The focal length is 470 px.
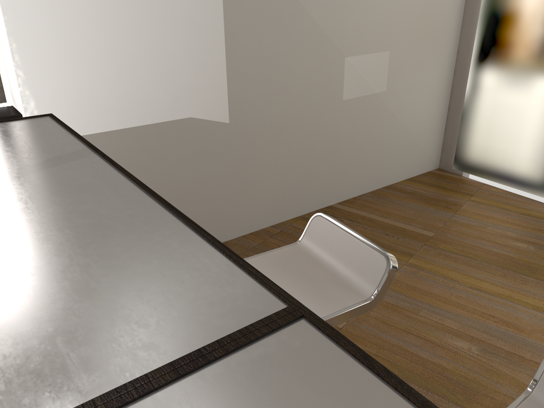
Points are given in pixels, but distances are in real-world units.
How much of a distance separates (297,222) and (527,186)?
194 centimetres

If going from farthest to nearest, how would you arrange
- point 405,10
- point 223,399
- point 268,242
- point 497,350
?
1. point 405,10
2. point 268,242
3. point 497,350
4. point 223,399

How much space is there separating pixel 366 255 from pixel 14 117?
1785mm

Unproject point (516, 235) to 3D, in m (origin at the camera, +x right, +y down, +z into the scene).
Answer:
(1.69, 0.22, 3.27)

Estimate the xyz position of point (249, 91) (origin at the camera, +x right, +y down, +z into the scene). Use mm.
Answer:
(-135, -694, 2895)

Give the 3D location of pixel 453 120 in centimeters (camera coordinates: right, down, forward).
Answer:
(163, -75, 422)

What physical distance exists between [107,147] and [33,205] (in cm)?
150

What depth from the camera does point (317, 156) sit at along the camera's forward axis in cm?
345

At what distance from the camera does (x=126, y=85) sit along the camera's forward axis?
95.5 inches

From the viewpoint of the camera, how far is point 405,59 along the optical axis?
366 cm

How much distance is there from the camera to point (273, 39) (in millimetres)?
2873

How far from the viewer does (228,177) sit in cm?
302

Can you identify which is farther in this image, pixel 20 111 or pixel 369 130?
pixel 369 130

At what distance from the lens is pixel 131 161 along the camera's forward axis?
2.58m

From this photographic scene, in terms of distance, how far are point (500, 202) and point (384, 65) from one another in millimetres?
1437

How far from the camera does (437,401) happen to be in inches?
77.2

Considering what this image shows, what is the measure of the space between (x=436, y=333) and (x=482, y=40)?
261cm

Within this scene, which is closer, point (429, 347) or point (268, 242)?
point (429, 347)

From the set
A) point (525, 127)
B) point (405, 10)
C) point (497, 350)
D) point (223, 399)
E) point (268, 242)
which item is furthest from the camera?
point (525, 127)

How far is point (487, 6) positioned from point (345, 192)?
1.84m

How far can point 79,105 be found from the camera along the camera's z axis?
232 centimetres

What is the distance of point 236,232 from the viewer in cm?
322

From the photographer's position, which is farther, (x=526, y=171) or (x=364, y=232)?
(x=526, y=171)
